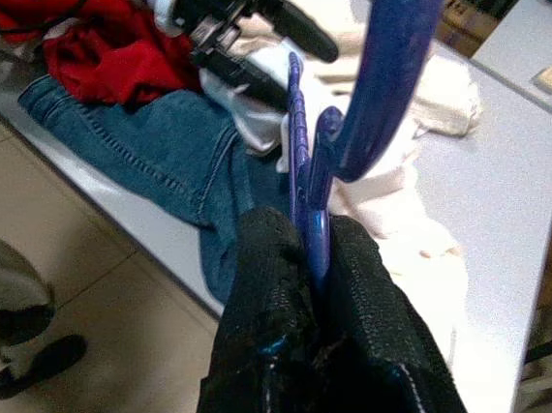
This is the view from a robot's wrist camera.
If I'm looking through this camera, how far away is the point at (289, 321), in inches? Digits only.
2.3
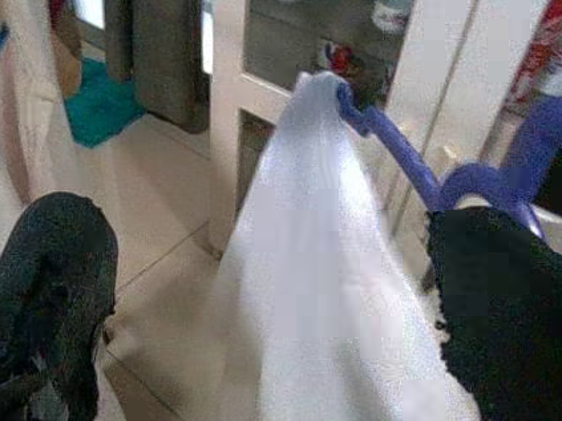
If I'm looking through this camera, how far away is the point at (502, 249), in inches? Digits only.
3.4
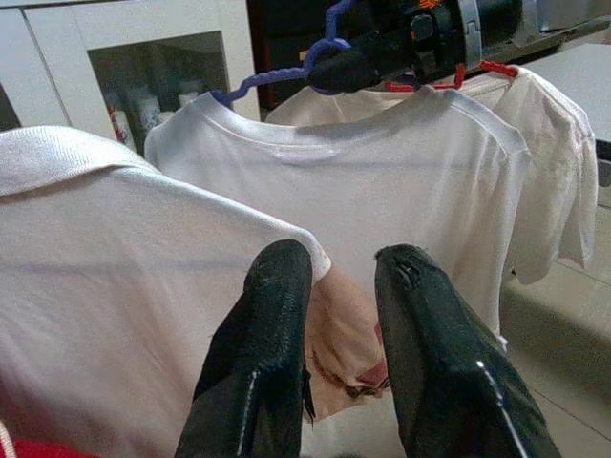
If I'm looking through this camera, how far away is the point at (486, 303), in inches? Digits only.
16.3
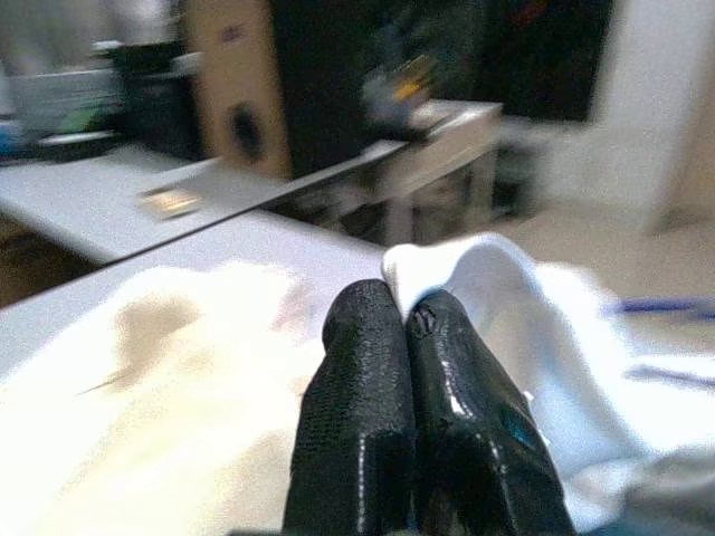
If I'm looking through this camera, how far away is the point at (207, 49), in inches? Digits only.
34.3
